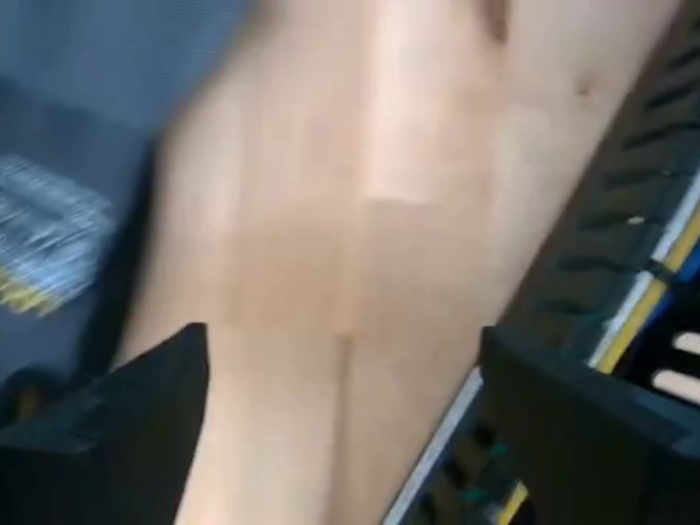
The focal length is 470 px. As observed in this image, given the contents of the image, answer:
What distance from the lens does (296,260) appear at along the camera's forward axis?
0.157 m

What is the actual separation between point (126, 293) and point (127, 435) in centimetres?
9.3

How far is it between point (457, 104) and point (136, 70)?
102 mm

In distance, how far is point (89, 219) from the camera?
0.451 ft

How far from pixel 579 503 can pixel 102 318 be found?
13.2cm

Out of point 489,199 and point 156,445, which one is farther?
point 489,199

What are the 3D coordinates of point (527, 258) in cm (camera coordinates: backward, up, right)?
(-16.8, 0.1, 6.0)

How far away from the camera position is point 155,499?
0.072 m

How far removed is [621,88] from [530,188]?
0.048 metres

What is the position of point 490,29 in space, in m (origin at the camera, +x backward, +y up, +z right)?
(-0.163, 0.078, 0.047)

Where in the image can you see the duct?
[659, 219]

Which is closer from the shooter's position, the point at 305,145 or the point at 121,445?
the point at 121,445

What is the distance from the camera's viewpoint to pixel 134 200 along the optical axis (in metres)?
0.140

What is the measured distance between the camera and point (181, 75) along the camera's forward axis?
5.39 inches

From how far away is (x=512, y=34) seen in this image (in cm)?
16.4

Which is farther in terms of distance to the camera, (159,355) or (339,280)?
(339,280)

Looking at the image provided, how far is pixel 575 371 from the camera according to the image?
0.276ft

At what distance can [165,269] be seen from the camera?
0.151 metres
